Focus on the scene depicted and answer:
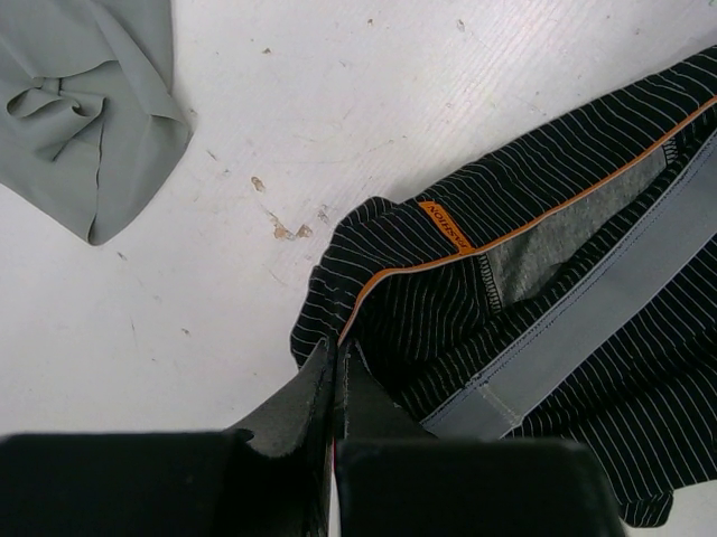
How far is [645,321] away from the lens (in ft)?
0.691

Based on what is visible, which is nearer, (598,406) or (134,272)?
(598,406)

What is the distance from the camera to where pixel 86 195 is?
10.37 inches

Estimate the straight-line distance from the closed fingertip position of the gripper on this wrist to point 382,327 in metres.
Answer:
0.059

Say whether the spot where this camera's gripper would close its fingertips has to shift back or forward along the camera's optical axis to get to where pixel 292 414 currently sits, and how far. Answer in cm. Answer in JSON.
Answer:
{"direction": "back", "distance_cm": 6.6}

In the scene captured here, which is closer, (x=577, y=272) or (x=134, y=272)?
(x=577, y=272)

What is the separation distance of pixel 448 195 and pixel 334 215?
7.4 cm

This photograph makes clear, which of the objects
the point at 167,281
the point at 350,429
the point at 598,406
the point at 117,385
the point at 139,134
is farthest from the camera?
the point at 117,385

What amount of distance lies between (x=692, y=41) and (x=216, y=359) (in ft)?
1.005

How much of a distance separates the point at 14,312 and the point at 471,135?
1.038ft

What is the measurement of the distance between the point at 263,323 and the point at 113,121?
0.147 metres

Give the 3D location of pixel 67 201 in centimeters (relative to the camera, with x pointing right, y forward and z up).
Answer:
(-18.3, 26.6, 4.3)

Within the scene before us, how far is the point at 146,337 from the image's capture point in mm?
281

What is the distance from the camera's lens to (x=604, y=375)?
8.37 inches

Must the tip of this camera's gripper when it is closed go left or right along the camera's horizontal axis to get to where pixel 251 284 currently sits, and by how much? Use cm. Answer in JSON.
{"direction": "left", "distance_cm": 6.1}

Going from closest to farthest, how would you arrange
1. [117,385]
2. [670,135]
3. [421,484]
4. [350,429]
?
[421,484] → [350,429] → [670,135] → [117,385]

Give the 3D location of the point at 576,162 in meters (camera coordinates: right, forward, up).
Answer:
(0.098, 0.202, 0.051)

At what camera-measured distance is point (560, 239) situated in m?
0.219

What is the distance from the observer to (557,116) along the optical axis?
21.7 cm

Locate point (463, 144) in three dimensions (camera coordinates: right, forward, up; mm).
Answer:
(51, 228, 67)

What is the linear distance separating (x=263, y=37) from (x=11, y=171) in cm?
17.8

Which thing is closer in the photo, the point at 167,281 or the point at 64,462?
the point at 64,462

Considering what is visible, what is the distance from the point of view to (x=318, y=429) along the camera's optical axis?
0.258 feet

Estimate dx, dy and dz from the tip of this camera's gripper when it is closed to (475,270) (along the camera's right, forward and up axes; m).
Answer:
(0.063, 0.071, 0.025)

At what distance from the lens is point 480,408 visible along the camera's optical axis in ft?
0.678

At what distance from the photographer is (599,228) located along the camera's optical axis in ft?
0.712

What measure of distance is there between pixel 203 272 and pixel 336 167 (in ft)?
0.343
